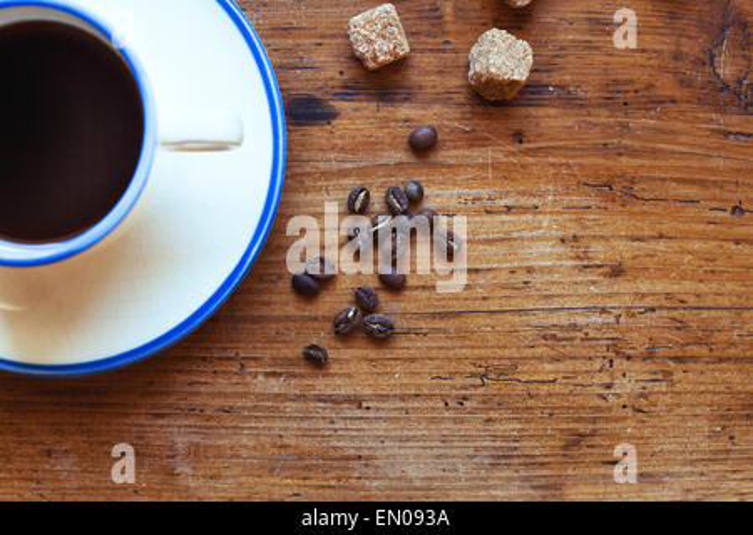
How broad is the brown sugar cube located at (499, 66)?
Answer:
Close to 0.8 inches.
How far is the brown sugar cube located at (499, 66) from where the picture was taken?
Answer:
13.5 inches or so.
